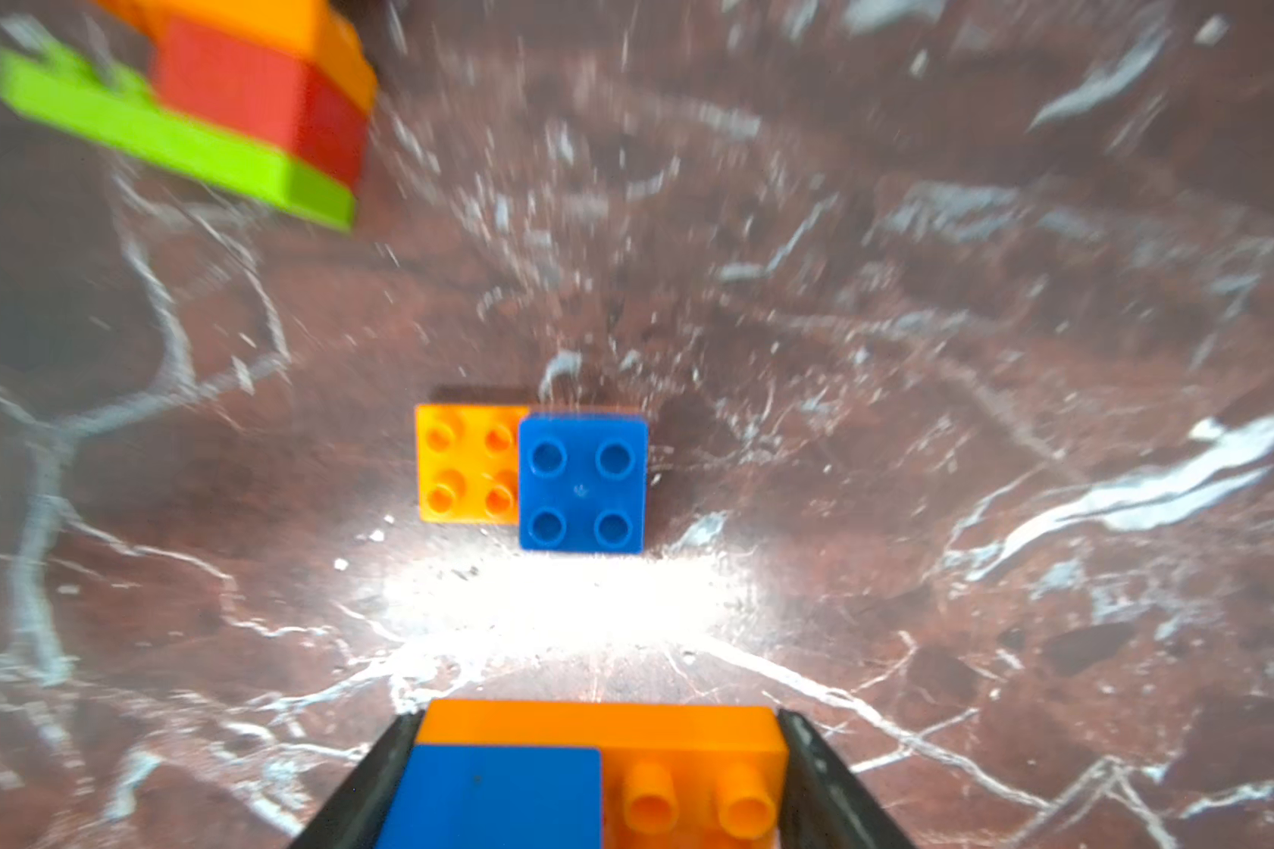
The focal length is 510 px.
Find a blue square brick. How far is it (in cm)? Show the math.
Pixel: (584, 456)
Endpoints: (581, 551), (583, 415)
Span in the image = sqrt((583 - 581)^2 + (551 - 415)^2) = 136 px
Actual span ≈ 3.2 cm
Distance = focal length * actual span / span in the image = 510 * 3.2 / 136 = 12.0 cm
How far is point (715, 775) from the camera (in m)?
0.083
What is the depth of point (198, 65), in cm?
11.1
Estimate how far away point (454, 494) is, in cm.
14.4
